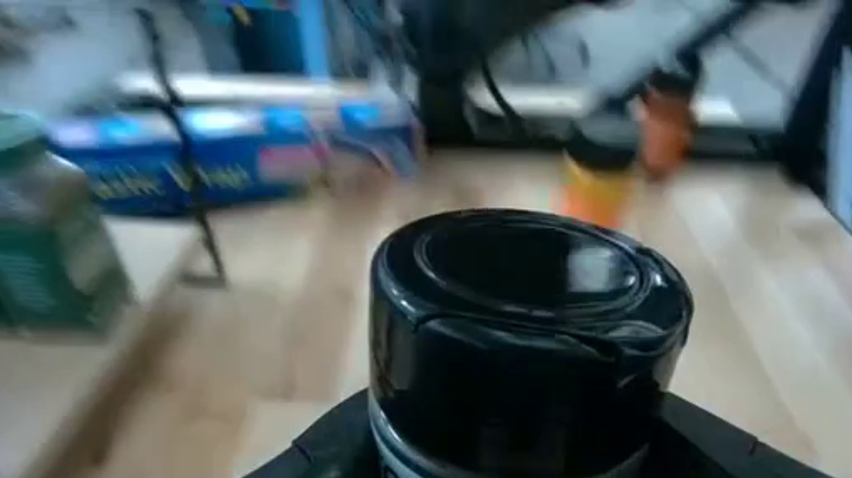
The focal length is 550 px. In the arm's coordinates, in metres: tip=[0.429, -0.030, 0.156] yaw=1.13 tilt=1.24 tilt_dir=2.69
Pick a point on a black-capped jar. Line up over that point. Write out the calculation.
Black-capped jar: pixel (524, 359)
Going straight down, the gripper lands at: (501, 402)
Gap right in the picture ≈ -0.003 m
Gap up in the picture ≈ -0.030 m (as if seen from straight overhead; perspective puts the point's pixel above the landing spot)
Picture right, in the arm's axes = (cos(yaw), sin(yaw)) = (cos(1.13), sin(1.13)) = (0.427, 0.904)
Picture up, in the arm's axes = (-sin(yaw), cos(yaw)) = (-0.904, 0.427)
Move = gap right × picture right + gap up × picture up = -0.003 × (0.427, 0.904) + (-0.030) × (-0.904, 0.427) = (0.026, -0.016) m
New position = tip + move = (0.429, -0.030) + (0.026, -0.016) = (0.455, -0.046) m
Length of the move = √(0.026² + (-0.016)²) = 0.031 m
Lined up before moving (within 0.02 m)? 0.031 ≥ 0.02, so no
